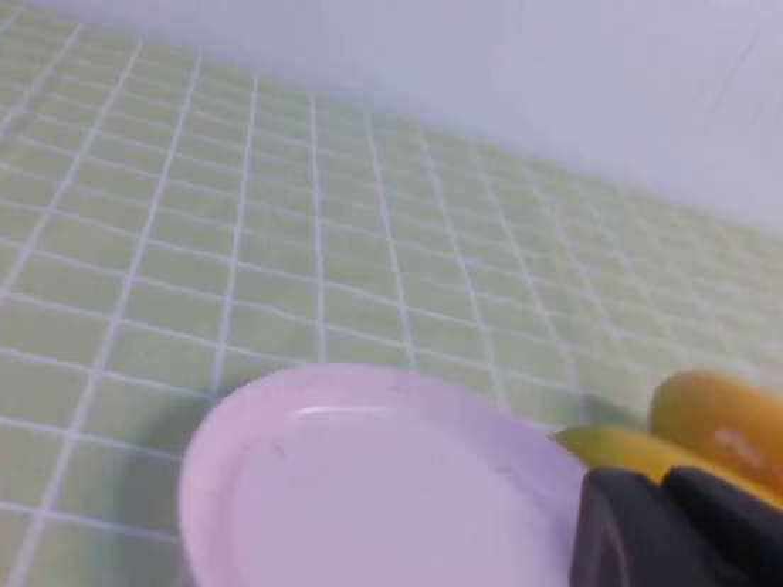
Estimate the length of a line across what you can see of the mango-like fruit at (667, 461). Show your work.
Real size ≈ 8.4 cm
Edges: (555, 435), (753, 481)
Size in pixels = √((753 − 555)² + (481 − 435)²) = 203 px
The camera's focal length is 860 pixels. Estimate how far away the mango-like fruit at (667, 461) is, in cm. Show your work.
Depth = focal length × real size ÷ size in pixels = 860 × 8.4 ÷ 203 = 35.6 cm
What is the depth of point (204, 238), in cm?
46.0
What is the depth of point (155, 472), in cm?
30.7
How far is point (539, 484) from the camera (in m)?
0.364
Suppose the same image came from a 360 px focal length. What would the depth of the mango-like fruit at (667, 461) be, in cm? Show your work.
Depth = focal length × real size ÷ size in pixels = 360 × 8.4 ÷ 203 = 14.9 cm
